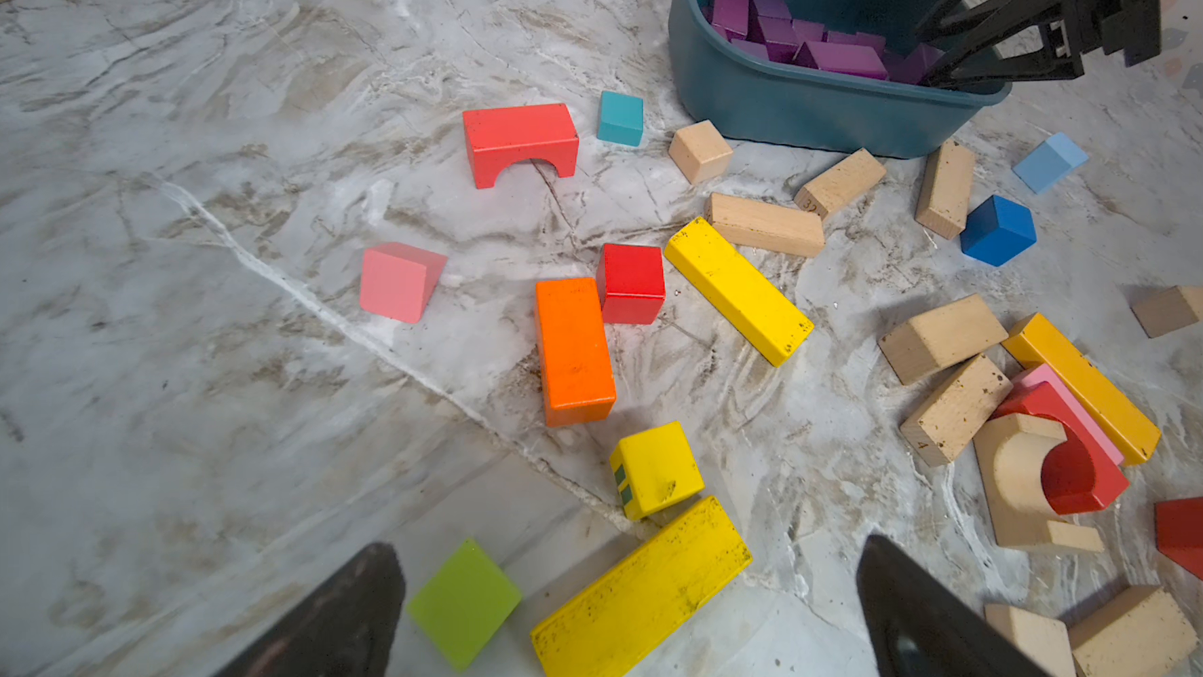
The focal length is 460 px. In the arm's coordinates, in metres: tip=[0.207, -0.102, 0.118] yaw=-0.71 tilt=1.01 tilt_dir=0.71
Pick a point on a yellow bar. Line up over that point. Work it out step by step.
Yellow bar: pixel (642, 593)
Where the gripper would land: (571, 570)
Offset right in the image ~ 0.026 m
Offset up in the image ~ -0.007 m
Image right, in the arm's axes = (cos(yaw), sin(yaw)) = (cos(-0.71), sin(-0.71)) = (0.758, -0.652)
Image up, in the arm's axes = (-sin(yaw), cos(yaw)) = (0.652, 0.758)
Move = offset right * image right + offset up * image up = 0.026 * (0.758, -0.652) + (-0.007) * (0.652, 0.758) = (0.015, -0.022) m
New position = tip + move = (0.207, -0.102) + (0.015, -0.022) = (0.222, -0.124) m
Length of the move = sqrt(0.015**2 + (-0.022)**2) = 0.027 m
Lined up already (within 0.02 m)? 0.027 >= 0.02, so no
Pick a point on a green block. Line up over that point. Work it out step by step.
Green block: pixel (466, 599)
Where the gripper would land: (571, 570)
Offset right in the image ~ -0.039 m
Offset up in the image ~ -0.008 m
Image right, in the arm's axes = (cos(yaw), sin(yaw)) = (cos(-0.71), sin(-0.71)) = (0.758, -0.652)
Image up, in the arm's axes = (-sin(yaw), cos(yaw)) = (0.652, 0.758)
Move = offset right * image right + offset up * image up = -0.039 * (0.758, -0.652) + (-0.008) * (0.652, 0.758) = (-0.035, 0.019) m
New position = tip + move = (0.207, -0.102) + (-0.035, 0.019) = (0.172, -0.083) m
Length of the move = sqrt((-0.035)**2 + 0.019**2) = 0.040 m
Lined up already (within 0.02 m)? 0.040 >= 0.02, so no
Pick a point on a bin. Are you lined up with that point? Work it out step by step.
Bin: pixel (798, 100)
Where the gripper would land: (571, 570)
Offset right in the image ~ 0.125 m
Offset up in the image ~ 0.246 m
Image right, in the arm's axes = (cos(yaw), sin(yaw)) = (cos(-0.71), sin(-0.71)) = (0.758, -0.652)
Image up, in the arm's axes = (-sin(yaw), cos(yaw)) = (0.652, 0.758)
Move = offset right * image right + offset up * image up = 0.125 * (0.758, -0.652) + 0.246 * (0.652, 0.758) = (0.255, 0.105) m
New position = tip + move = (0.207, -0.102) + (0.255, 0.105) = (0.462, 0.003) m
Length of the move = sqrt(0.255**2 + 0.105**2) = 0.276 m
Lined up (within 0.02 m)? 0.276 >= 0.02, so no
